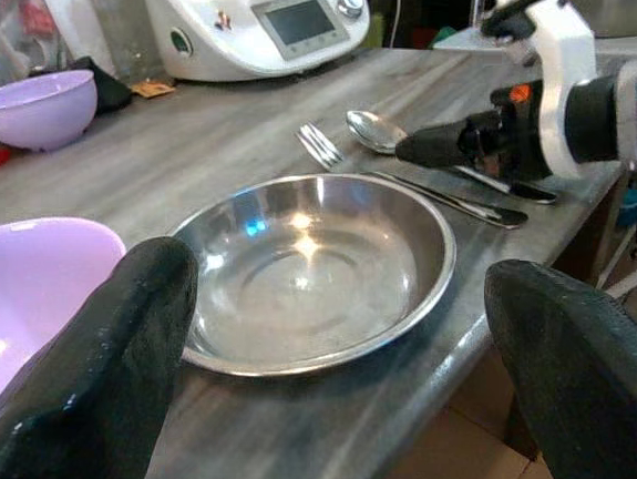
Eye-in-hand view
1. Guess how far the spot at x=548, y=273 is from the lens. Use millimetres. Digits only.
85
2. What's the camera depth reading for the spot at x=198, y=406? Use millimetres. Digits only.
197
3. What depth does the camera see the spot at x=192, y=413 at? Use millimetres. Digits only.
195
